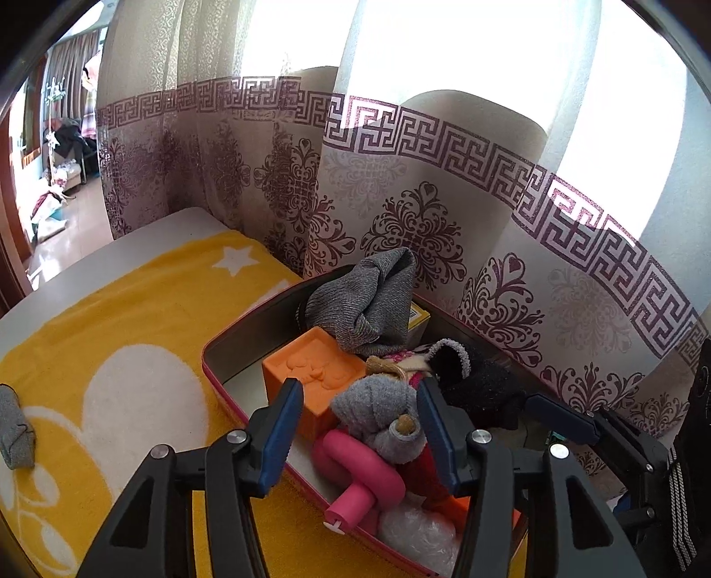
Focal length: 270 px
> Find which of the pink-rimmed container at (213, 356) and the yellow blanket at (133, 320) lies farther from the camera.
I'd go with the yellow blanket.
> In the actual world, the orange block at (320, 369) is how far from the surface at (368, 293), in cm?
It comes to 5.8 cm.
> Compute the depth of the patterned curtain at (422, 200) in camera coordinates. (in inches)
Somewhere near 10.6 in.
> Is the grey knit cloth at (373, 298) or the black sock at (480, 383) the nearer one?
Pretty sure it's the black sock.
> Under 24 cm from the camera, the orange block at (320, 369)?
yes
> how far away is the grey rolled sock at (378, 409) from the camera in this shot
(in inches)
The camera is 4.8 in from the grey rolled sock at (378, 409).
